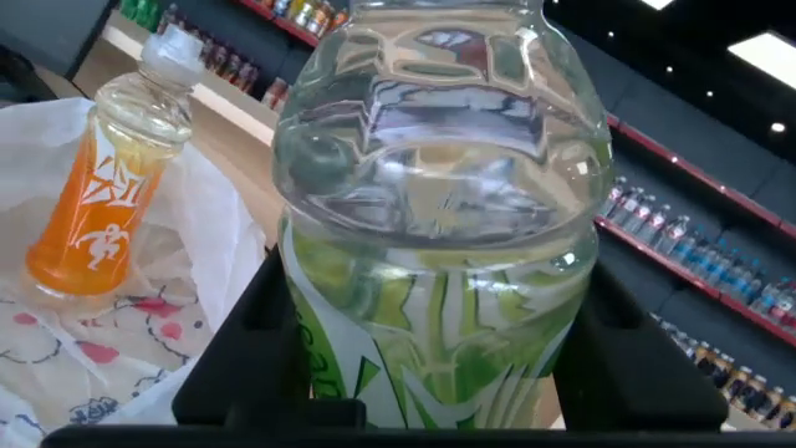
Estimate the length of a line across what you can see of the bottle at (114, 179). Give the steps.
Actual span ≈ 23.0 cm
Endpoints: (59, 308), (180, 30)
Span in pixels = √((180 − 59)² + (308 − 30)²) = 303 px
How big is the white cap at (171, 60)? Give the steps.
Actual span ≈ 3.6 cm
Endpoints: (162, 76), (188, 34)
Span in pixels = √((188 − 162)² + (76 − 34)²) = 49 px
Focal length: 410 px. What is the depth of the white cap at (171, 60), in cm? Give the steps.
Distance = focal length × actual span / span in pixels = 410 × 3.6 / 49 = 30.1 cm
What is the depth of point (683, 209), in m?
1.792
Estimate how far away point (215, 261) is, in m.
0.365
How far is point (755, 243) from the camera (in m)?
1.761
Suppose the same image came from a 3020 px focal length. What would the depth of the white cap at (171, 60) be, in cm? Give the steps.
Distance = focal length × actual span / span in pixels = 3020 × 3.6 / 49 = 221.9 cm
